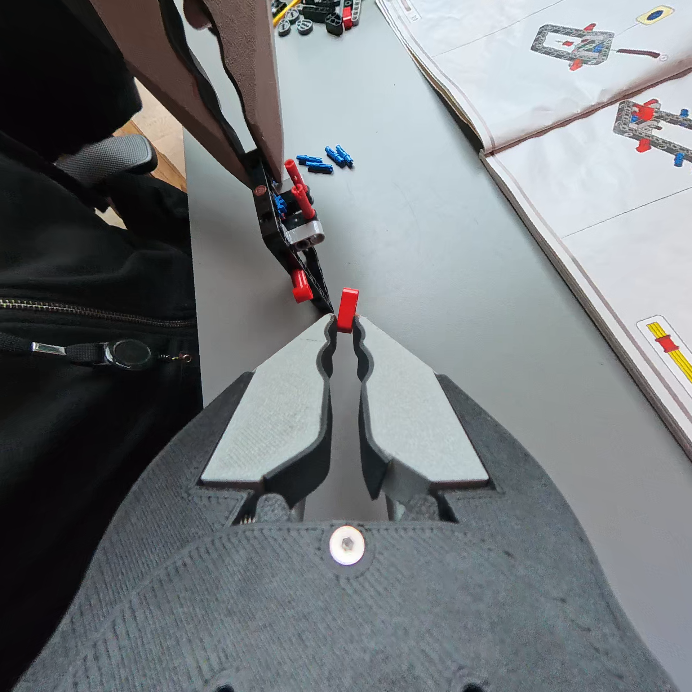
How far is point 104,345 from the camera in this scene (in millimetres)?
198

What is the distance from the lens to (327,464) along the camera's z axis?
7.7cm

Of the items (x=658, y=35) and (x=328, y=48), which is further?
(x=328, y=48)

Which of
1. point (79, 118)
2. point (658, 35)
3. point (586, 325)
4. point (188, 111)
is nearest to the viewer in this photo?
point (188, 111)

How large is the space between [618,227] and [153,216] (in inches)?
14.11

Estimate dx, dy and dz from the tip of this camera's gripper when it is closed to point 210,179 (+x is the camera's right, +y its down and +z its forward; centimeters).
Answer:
(-12.8, -14.4, 12.3)

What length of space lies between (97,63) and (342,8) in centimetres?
24.7

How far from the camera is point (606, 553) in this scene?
5.23 inches

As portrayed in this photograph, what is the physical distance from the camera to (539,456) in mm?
150

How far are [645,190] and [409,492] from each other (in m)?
0.24

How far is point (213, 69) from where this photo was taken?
1.093ft

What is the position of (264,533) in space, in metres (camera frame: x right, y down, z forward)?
(-0.014, 0.033, 0.051)

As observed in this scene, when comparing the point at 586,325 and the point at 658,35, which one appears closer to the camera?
the point at 586,325

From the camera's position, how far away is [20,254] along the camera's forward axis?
197mm

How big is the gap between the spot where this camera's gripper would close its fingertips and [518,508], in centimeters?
11.1

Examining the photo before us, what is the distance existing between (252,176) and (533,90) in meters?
0.23

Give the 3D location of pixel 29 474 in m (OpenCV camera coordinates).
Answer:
(-0.178, 0.072, 0.163)

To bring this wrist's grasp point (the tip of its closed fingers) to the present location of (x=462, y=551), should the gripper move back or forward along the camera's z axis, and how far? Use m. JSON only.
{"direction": "back", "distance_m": 0.104}

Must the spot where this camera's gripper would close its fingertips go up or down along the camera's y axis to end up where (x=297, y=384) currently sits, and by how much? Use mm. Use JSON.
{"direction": "down", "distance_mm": 26}

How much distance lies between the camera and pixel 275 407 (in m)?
0.08

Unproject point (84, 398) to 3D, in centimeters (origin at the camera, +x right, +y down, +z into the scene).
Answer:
(-16.9, 3.4, 18.8)

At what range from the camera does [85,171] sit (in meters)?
0.36

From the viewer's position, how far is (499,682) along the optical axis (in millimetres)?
37

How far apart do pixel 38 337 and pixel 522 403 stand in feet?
0.97

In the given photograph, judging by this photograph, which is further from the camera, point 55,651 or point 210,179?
point 210,179

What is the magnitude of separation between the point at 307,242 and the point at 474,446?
113 millimetres

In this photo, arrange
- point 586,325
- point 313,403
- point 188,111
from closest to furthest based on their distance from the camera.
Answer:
point 313,403
point 188,111
point 586,325
